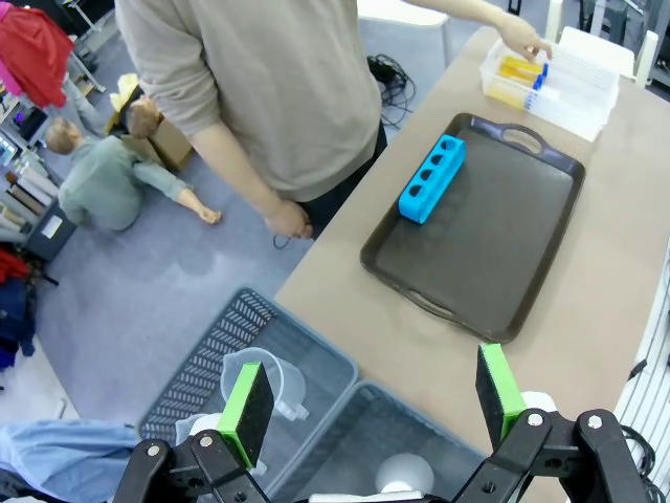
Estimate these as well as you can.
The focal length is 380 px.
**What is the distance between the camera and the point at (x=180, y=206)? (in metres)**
I'd estimate 2.117 metres.

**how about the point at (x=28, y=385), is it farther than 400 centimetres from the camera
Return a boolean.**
False

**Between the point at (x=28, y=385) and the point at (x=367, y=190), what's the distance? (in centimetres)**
It comes to 265.6 centimetres.

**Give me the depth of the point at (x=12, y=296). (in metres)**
Roughly 1.829 metres.

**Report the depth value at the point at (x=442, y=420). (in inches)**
Somewhere near 20.4 inches.

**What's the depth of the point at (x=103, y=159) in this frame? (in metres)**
Roughly 1.772 metres.

